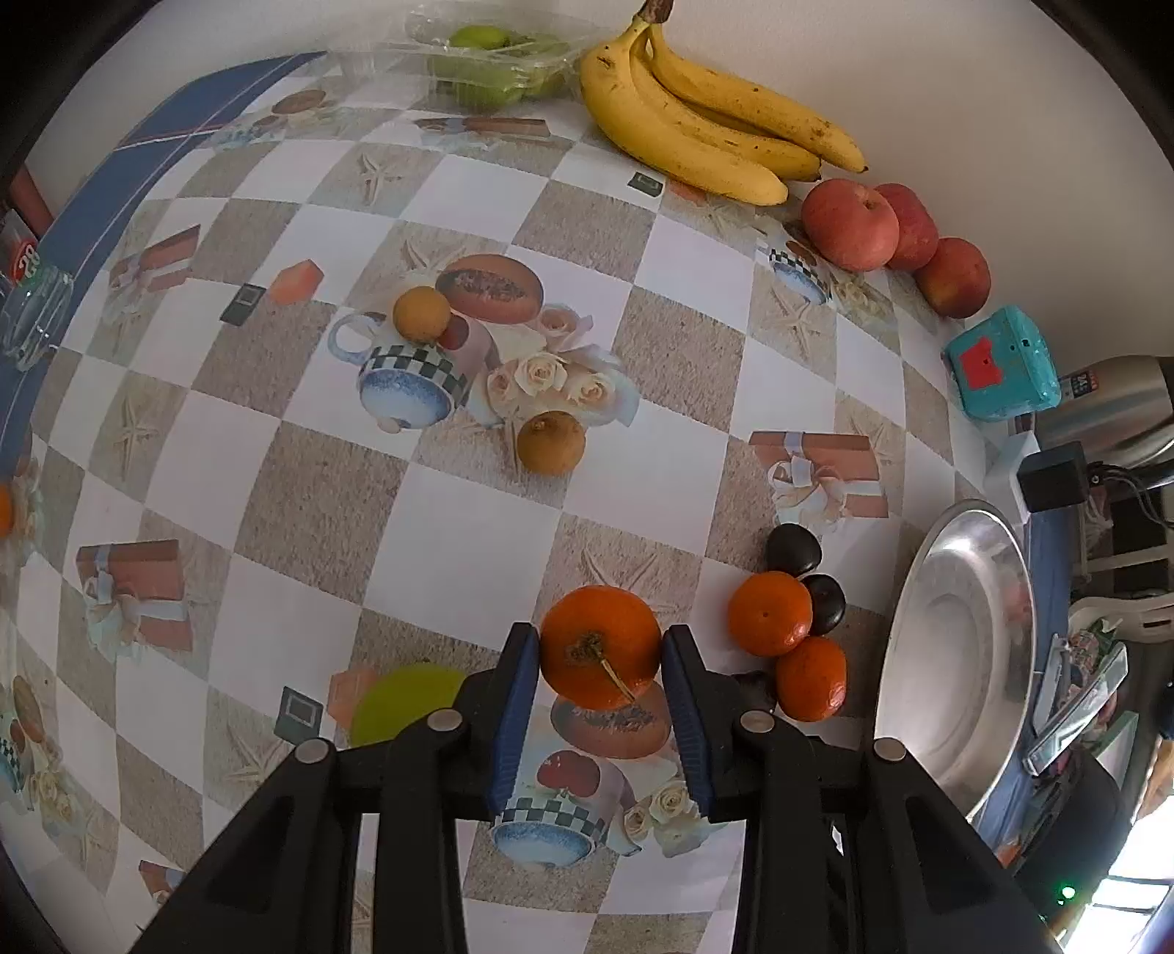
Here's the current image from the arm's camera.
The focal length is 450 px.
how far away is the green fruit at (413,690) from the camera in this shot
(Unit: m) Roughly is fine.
0.13 m
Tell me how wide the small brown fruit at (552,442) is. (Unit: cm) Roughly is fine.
3 cm
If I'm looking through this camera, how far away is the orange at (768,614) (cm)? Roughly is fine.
17 cm
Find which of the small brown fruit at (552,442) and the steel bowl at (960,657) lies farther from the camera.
the steel bowl
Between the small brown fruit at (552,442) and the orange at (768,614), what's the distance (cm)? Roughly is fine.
11 cm
